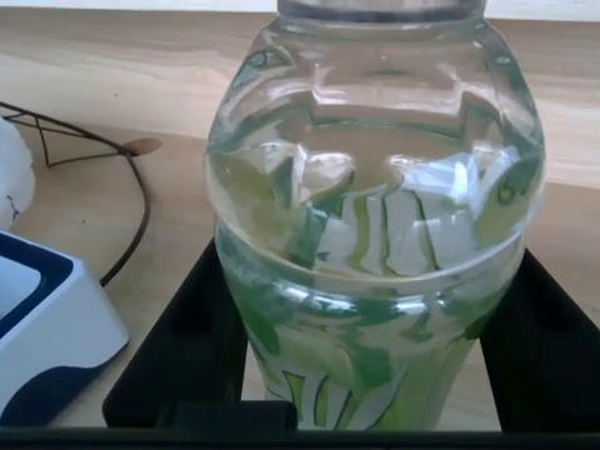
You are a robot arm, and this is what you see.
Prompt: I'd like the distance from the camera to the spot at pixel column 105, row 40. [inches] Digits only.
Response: 18.0

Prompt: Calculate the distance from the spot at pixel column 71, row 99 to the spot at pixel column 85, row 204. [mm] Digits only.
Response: 215

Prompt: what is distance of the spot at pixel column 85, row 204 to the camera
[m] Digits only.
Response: 0.396

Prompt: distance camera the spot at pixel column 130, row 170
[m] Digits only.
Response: 0.446

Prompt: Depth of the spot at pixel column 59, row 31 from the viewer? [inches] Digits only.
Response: 18.7

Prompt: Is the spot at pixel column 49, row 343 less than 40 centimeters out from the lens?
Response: Yep.

